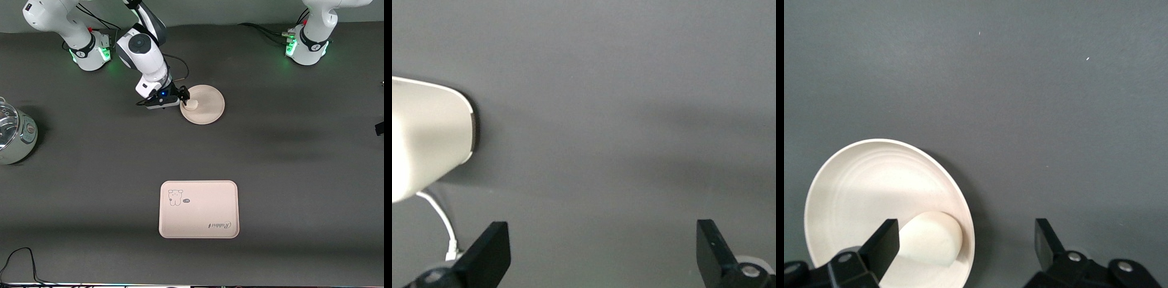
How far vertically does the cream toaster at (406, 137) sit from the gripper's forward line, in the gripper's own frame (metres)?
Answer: 0.019 up
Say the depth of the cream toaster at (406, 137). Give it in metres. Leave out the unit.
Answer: 0.400
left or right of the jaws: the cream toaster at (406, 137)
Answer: left
